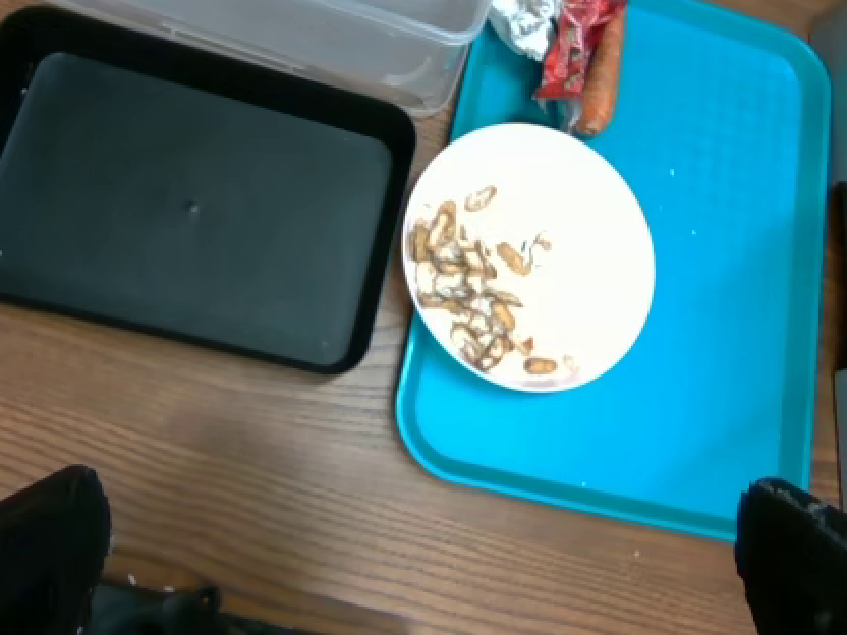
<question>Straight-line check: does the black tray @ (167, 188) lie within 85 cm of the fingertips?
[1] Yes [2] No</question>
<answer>1</answer>
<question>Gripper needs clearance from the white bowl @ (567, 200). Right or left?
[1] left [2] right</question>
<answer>1</answer>
